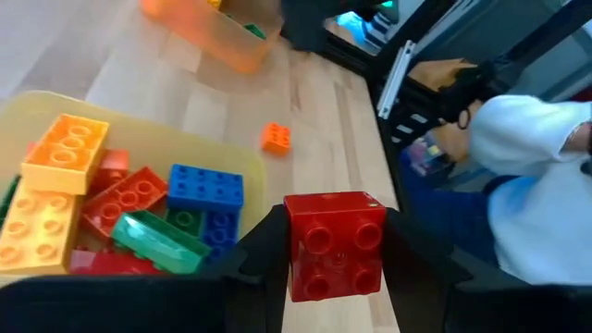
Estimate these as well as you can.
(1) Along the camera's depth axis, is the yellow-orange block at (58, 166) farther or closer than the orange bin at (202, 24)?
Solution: closer
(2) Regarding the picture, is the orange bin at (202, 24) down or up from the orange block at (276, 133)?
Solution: up
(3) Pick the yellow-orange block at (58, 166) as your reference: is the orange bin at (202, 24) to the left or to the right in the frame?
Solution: right
